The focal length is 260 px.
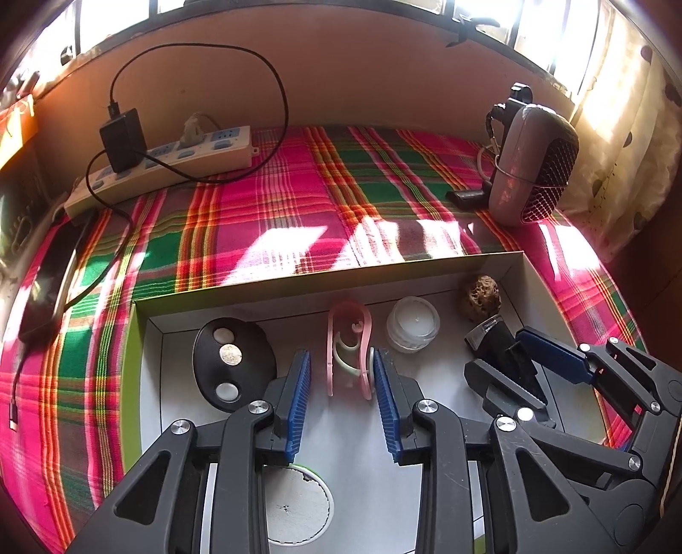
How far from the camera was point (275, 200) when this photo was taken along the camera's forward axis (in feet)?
0.68

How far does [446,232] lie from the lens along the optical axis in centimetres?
20.3

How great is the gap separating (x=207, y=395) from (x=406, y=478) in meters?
0.10

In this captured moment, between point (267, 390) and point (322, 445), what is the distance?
0.04 meters

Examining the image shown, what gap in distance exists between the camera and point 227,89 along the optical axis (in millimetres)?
250

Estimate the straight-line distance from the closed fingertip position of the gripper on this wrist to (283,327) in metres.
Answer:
0.04

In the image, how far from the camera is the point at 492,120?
21.3cm

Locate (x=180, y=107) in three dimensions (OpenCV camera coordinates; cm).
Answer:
(-22.1, -25.0, 24.5)

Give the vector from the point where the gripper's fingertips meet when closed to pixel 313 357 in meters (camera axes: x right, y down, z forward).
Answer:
(-0.014, 0.001, 0.002)

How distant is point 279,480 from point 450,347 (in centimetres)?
11.6

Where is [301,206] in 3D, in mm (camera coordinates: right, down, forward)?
(-33, -69, 208)

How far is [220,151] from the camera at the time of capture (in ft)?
0.71

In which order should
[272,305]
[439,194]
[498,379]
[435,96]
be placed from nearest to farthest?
[498,379], [272,305], [439,194], [435,96]

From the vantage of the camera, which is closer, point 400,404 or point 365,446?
point 400,404

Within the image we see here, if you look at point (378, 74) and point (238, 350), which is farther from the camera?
point (378, 74)

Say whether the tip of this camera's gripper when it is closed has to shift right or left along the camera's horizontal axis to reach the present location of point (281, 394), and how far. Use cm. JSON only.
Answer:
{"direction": "left", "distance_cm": 2.1}

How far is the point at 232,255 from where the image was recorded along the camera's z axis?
168 mm

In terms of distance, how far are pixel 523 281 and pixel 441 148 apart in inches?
10.61

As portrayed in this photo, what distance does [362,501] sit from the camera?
0.303 ft

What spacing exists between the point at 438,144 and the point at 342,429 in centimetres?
39.5

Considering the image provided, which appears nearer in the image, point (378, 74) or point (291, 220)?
point (291, 220)

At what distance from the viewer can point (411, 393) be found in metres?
0.09

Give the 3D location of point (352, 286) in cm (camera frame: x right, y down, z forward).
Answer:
(0.6, -0.1, 13.4)

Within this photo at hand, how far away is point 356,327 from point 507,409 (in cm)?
8.3

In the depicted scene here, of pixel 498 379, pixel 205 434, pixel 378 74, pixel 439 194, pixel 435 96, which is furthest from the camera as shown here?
pixel 435 96

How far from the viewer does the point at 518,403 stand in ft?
0.29

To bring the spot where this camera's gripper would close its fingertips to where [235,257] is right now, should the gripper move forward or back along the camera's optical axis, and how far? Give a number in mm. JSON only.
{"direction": "forward", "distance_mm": 36}
